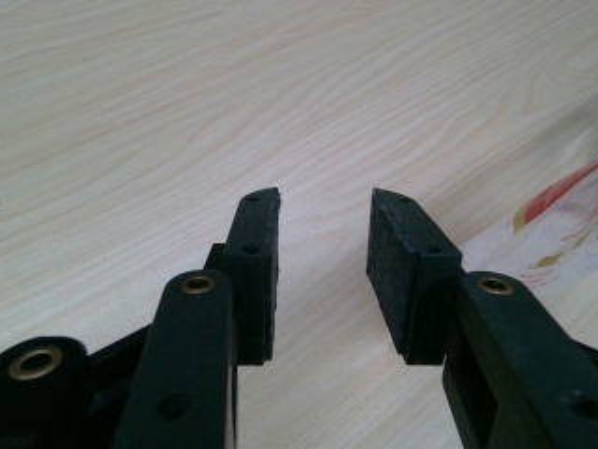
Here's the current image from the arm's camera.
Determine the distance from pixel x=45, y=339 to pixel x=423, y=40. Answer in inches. 16.0 in
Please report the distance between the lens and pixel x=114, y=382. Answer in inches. 2.7 in
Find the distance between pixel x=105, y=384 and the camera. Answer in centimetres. 6.8 cm
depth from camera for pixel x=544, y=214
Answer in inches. 4.5 in
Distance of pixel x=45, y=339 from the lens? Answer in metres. 0.065 m
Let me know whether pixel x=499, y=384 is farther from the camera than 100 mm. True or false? false
